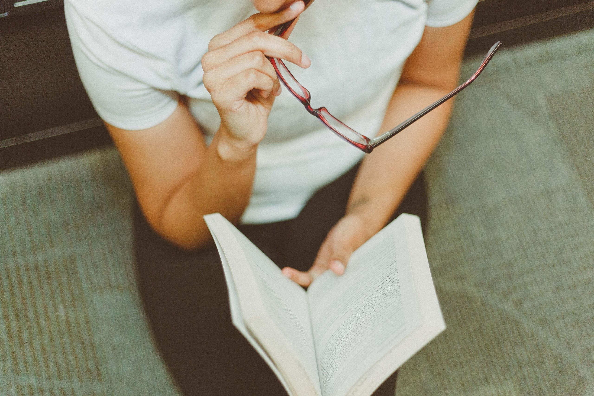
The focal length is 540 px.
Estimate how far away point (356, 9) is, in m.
0.446
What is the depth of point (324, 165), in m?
0.550
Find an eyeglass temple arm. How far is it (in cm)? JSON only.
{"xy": [435, 104], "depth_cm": 40.7}
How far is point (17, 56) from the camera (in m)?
0.592
